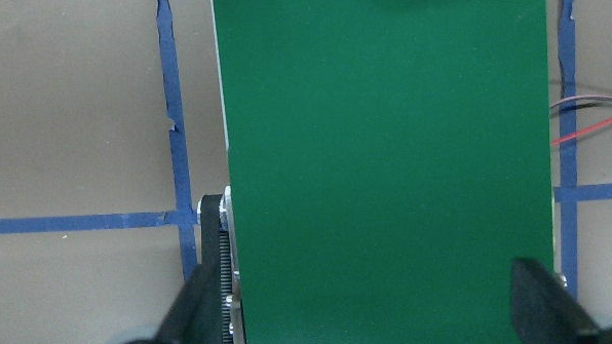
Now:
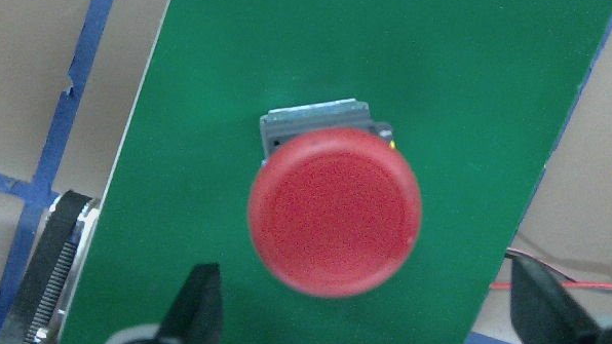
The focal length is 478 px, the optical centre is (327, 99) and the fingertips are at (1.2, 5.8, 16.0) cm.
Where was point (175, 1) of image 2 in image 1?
[218, 23]
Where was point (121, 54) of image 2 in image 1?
[199, 85]
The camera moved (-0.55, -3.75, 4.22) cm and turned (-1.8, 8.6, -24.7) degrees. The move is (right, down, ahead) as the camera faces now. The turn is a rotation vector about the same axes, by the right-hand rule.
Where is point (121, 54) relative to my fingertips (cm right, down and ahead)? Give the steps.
In image 1: (199, 85)
Lens distortion: small
With the camera's turn undone = (199, 85) rotated by (1.8, -8.6, 24.7) degrees = (142, -2)
Parallax in y = -2 - 54 = -56 px
Pixels from centre = -2 - 99 = -101 px
Depth = (focal length · move down - pixels from centre · move ahead) / parallax = (478 · (-3.75) - (-101) · 4.22) / (-56) = (-1792.5 - (-426.22)) / (-56) = -1366.28 / (-56) = 24.4 cm
Right of the camera = (x - centre x) · depth / focal length = (121 - 327) · 24.4 / 478 = -10.5 cm
Down from the camera = (y - centre y) · depth / focal length = (54 - 99) · 24.4 / 478 = -2.3 cm
From the fingertips = (right, down, depth) - fingertips = (-10.5, -2.3, 24.4) - (1.2, 5.8, 16.0) = (-11.7, -8.1, 8.4) cm
Between the fingers? no
